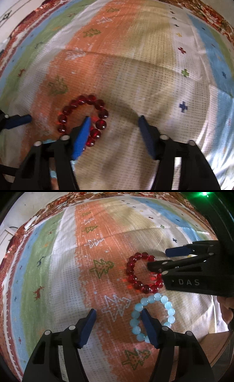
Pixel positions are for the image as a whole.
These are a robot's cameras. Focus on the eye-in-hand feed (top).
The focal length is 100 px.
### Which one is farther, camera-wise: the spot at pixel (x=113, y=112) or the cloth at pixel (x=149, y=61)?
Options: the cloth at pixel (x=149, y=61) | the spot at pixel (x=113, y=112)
the cloth at pixel (x=149, y=61)

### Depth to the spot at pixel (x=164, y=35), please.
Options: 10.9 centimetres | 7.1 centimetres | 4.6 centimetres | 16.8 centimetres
16.8 centimetres

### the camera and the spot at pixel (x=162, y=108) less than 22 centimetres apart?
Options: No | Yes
Yes

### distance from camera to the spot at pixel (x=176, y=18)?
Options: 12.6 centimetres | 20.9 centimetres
20.9 centimetres

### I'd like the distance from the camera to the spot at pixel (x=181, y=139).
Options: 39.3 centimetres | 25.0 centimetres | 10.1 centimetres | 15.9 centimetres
10.1 centimetres

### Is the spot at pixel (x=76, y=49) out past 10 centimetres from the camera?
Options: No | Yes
Yes

